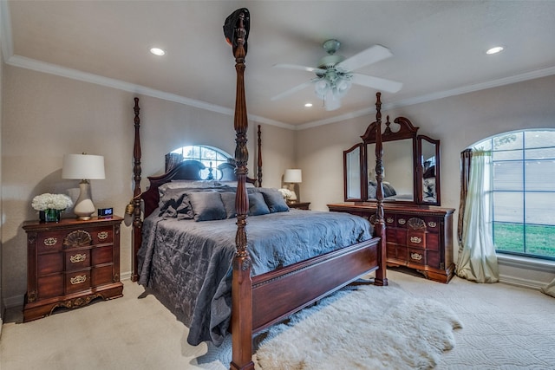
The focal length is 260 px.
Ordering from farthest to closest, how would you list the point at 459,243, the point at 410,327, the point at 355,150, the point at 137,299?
the point at 355,150 > the point at 459,243 > the point at 137,299 > the point at 410,327

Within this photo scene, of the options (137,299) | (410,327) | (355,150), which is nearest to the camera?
(410,327)

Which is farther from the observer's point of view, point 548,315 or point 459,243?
point 459,243

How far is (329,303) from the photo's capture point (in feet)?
8.83

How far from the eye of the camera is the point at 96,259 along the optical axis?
2721 millimetres

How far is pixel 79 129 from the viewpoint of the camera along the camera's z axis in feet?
9.89

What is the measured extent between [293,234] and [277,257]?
28 cm

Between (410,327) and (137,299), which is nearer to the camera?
(410,327)

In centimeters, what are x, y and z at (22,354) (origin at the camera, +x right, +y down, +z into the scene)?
(-186, 124, 188)

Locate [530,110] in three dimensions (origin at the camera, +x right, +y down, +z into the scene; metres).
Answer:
(3.01, -0.89, 3.08)

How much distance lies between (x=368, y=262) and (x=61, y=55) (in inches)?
155

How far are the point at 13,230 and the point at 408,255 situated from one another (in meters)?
4.62

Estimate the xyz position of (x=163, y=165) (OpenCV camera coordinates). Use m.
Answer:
(-1.64, -0.27, 3.72)

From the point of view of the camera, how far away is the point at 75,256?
8.48ft

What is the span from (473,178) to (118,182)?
15.2 feet

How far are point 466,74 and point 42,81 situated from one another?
190 inches

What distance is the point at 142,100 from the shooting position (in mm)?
3508

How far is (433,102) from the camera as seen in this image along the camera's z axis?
3.81 m

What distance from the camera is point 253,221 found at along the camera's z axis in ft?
9.23

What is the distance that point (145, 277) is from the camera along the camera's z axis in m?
2.86

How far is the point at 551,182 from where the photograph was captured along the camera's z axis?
123 inches

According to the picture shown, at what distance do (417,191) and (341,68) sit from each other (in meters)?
2.54

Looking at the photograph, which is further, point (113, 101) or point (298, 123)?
point (298, 123)
